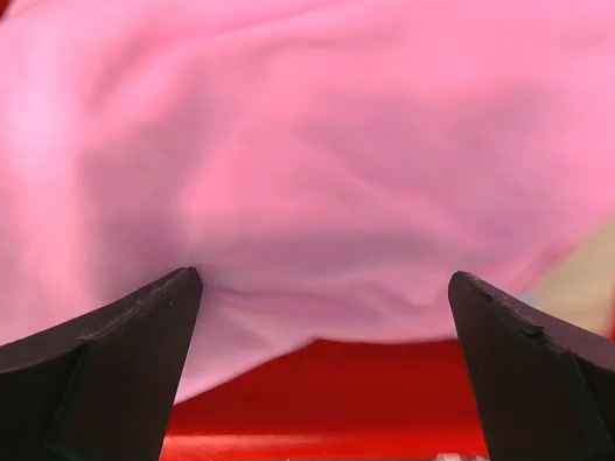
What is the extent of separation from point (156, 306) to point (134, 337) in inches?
0.53

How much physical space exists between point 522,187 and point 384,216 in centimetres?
5.5

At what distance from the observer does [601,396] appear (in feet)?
0.223

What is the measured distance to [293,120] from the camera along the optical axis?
0.151m

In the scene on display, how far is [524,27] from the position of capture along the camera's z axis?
15.6 centimetres

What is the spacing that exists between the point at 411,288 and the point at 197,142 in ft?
0.305

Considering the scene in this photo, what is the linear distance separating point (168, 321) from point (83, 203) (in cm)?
5.0

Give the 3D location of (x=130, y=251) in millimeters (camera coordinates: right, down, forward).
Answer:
(-57, 7, 150)

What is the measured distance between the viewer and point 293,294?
16.5 centimetres

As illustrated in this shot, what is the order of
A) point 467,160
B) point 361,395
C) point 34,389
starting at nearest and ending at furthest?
point 34,389 → point 467,160 → point 361,395

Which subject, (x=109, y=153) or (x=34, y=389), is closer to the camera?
(x=34, y=389)

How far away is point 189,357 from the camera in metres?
0.162

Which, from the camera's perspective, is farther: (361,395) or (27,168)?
(361,395)

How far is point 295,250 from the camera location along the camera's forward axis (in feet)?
0.507

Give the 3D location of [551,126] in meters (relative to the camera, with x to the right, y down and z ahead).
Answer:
(0.090, -0.038, 0.163)

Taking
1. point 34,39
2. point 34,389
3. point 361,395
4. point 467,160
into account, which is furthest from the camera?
point 361,395

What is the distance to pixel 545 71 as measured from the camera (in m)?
0.158

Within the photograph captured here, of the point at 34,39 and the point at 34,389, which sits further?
the point at 34,39

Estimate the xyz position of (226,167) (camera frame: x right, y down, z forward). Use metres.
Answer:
(-0.026, -0.020, 0.149)

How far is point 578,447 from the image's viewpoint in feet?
0.242

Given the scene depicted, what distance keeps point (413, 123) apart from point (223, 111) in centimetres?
6.5

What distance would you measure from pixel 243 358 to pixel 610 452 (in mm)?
124

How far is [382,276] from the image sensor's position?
167mm
